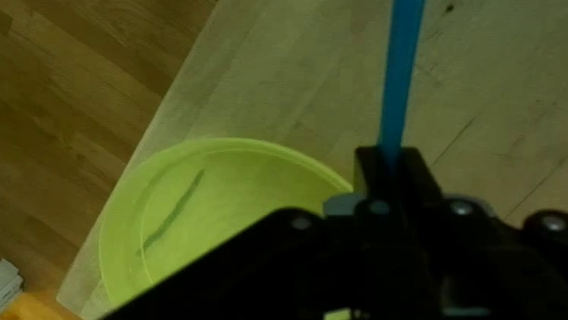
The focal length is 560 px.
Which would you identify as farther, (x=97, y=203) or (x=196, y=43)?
(x=97, y=203)

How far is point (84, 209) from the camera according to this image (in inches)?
60.72

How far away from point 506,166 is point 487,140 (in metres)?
0.017

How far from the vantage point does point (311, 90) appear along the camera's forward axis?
284 mm

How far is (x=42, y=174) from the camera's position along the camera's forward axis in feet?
5.024

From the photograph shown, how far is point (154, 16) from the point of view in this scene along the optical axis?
1.251 m

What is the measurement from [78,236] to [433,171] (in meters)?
1.472

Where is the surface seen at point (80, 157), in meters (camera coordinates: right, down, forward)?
(-0.536, -0.008, 1.473)

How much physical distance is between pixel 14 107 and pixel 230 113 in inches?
53.09

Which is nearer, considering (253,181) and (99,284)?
(253,181)

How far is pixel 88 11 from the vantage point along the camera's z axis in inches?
50.72

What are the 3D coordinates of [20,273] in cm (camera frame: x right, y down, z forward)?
(-79.6, 33.9, 171.1)

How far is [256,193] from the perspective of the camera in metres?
0.316

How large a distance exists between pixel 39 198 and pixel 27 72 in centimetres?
36.7

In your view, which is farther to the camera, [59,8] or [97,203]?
[97,203]

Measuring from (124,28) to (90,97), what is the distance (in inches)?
8.42

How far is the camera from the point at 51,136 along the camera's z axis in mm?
1468

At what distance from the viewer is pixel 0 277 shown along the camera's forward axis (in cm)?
166.7

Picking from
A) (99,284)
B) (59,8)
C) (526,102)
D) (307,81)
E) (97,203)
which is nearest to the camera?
(526,102)

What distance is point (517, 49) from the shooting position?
0.252 meters

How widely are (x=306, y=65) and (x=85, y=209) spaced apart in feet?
4.565

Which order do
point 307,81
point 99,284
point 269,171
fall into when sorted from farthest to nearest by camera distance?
point 99,284 > point 269,171 > point 307,81

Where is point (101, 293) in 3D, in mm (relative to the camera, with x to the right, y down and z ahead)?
(-122, 89, 382)
